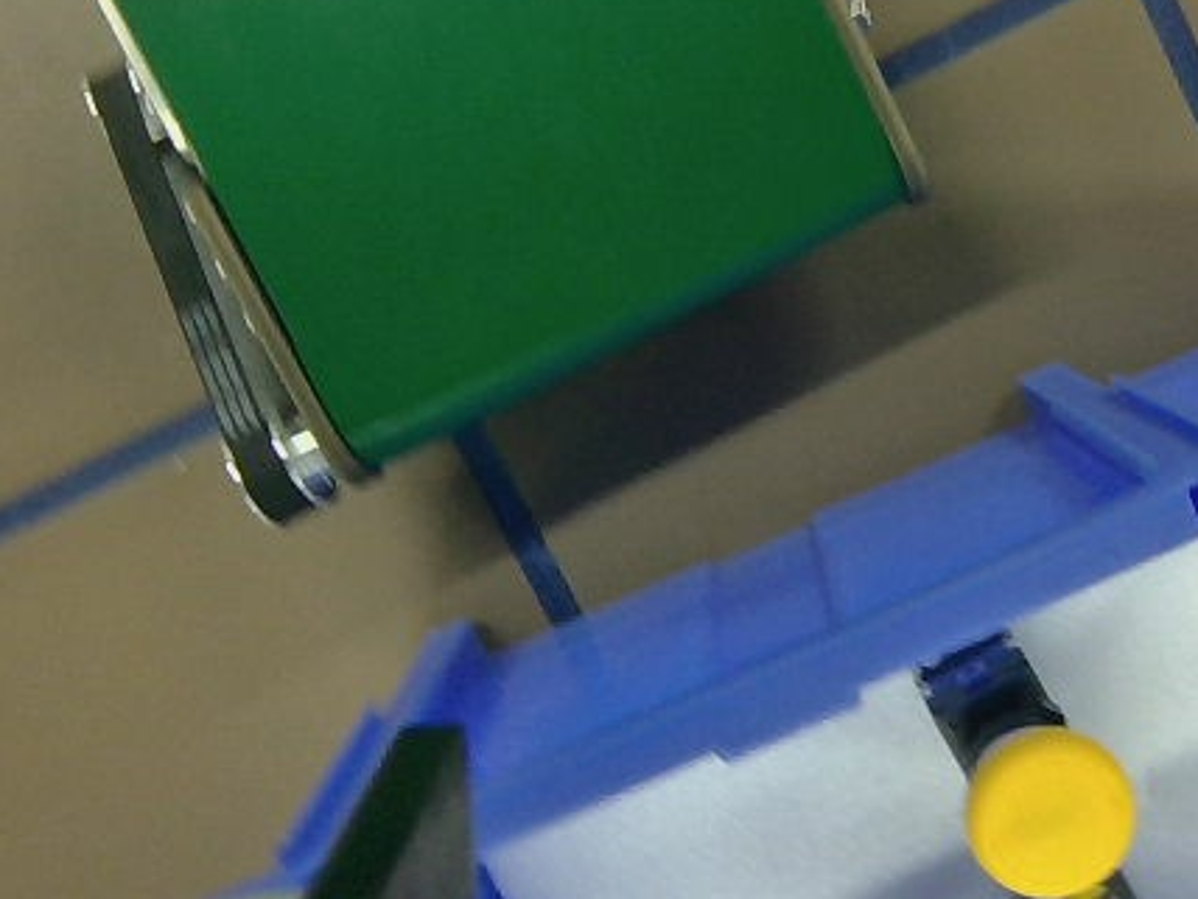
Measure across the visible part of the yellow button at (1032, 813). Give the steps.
Real size ≈ 3.9 cm
Edge pixels: (967, 813), (1135, 813)
Size in pixels = 1135 - 967 = 168 px
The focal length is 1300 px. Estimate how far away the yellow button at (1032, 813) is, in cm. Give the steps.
Distance = focal length · real size / size in pixels = 1300 · 3.9 / 168 = 30.2 cm
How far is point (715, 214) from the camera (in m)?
0.31
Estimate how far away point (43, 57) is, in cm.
37.2
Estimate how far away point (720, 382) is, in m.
0.38
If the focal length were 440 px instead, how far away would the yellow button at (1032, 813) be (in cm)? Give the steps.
Distance = focal length · real size / size in pixels = 440 · 3.9 / 168 = 10.2 cm
